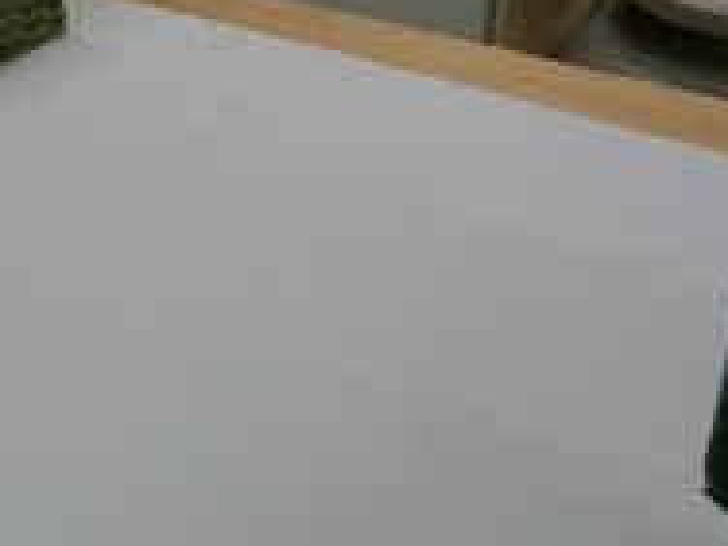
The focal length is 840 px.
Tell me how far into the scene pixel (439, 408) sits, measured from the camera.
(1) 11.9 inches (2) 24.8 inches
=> (1) 11.9 inches
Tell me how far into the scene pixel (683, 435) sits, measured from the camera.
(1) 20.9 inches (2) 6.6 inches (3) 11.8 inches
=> (3) 11.8 inches
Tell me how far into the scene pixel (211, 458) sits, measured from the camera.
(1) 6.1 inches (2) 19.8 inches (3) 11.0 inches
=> (3) 11.0 inches
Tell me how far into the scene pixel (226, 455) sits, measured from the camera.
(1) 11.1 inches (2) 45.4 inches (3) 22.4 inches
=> (1) 11.1 inches
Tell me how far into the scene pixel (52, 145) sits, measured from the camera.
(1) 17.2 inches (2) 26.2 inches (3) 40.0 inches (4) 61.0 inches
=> (1) 17.2 inches
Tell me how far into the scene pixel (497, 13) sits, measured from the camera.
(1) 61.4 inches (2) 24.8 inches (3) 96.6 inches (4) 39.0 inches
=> (1) 61.4 inches
